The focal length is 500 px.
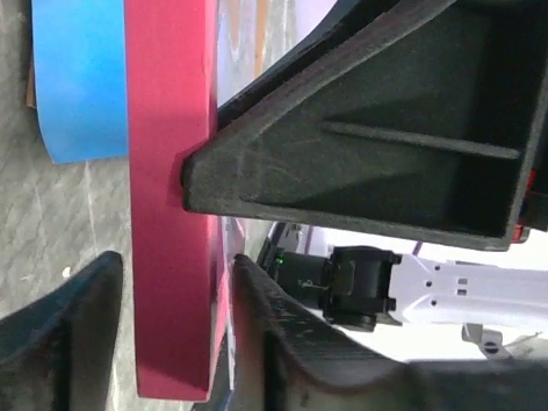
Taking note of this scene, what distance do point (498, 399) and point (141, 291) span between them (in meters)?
0.095

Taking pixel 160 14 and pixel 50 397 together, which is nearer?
pixel 50 397

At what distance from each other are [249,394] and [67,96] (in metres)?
0.187

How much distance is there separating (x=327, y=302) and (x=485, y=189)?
1.455 feet

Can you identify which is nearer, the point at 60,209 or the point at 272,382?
the point at 272,382

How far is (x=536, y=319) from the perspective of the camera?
464mm

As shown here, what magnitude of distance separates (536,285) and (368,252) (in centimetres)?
15.2

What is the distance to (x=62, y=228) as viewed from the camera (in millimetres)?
253

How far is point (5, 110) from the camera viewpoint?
209 mm

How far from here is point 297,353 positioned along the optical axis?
0.077m

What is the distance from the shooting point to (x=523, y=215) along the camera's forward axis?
0.140 metres

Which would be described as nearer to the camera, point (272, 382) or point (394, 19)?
point (272, 382)

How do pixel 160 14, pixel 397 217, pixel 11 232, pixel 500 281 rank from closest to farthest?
pixel 160 14
pixel 397 217
pixel 11 232
pixel 500 281

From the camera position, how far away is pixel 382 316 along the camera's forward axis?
0.532 meters

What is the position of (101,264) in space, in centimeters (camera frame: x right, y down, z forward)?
(-4.4, 1.5, 12.3)

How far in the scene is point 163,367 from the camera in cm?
12.3

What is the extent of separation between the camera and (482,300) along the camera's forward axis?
1.601 ft

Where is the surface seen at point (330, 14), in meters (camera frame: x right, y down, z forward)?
(0.016, -0.058, 0.157)

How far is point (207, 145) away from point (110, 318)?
0.050 meters

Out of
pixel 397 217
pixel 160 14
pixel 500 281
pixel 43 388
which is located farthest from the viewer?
pixel 500 281

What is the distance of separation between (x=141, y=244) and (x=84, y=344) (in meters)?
0.030

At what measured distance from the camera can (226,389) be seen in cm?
51.1

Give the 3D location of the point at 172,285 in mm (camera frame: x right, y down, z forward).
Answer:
(-25, 19, 118)
